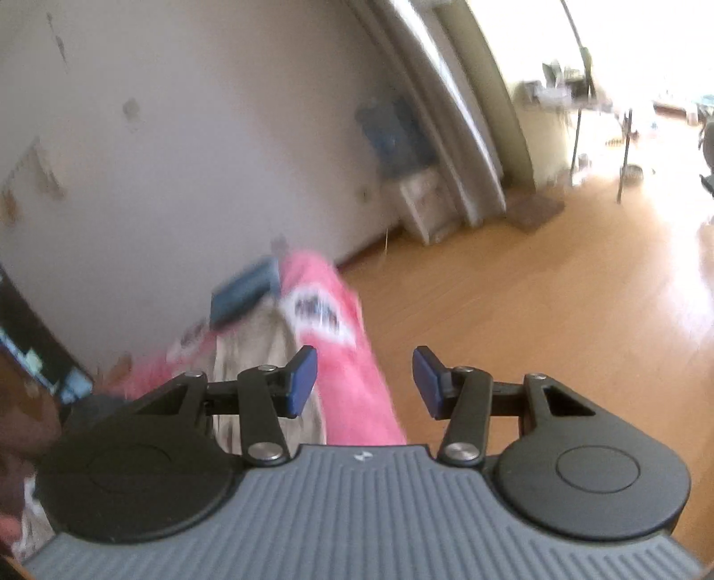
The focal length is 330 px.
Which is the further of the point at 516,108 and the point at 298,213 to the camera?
the point at 298,213

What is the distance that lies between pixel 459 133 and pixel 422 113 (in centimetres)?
18.8

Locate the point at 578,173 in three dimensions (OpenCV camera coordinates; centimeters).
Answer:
(101.1, -50.8, 127.2)

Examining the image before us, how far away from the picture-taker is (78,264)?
1492 mm

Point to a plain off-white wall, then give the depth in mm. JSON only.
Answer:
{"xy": [201, 134], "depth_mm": 1403}

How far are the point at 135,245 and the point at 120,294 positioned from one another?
0.373 metres

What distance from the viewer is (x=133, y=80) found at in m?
1.157

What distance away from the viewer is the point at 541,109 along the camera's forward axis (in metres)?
1.326

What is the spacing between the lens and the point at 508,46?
1.158 meters

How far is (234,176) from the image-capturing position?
5.079 feet

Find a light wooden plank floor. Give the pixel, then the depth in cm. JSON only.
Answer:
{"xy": [558, 290], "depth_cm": 95.0}

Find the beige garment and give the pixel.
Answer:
[263,344]

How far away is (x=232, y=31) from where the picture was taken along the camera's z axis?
1190 mm

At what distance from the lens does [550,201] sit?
4.151ft

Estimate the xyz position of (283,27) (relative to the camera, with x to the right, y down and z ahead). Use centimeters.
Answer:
(-39.4, -124.4, 124.5)

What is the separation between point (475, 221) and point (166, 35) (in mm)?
1819

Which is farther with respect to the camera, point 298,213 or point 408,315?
point 298,213

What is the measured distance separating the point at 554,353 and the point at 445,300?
48.6 centimetres

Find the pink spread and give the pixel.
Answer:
[353, 384]

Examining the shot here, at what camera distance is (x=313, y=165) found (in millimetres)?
1623

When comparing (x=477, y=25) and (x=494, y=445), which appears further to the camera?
(x=477, y=25)
